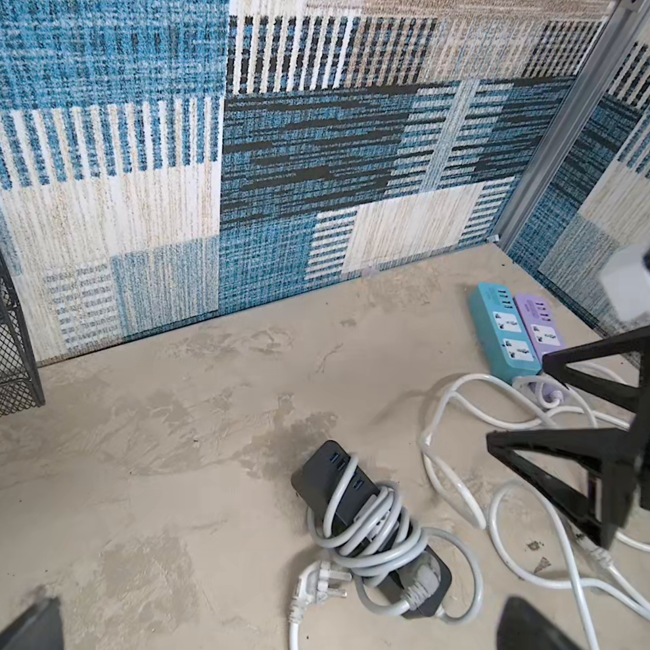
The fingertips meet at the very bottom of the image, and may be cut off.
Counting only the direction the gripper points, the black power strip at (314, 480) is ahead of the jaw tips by 25.1 centimetres.
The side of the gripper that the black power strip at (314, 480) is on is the right.
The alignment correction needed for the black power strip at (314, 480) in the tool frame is 2.8 centimetres right and 17.9 centimetres down.
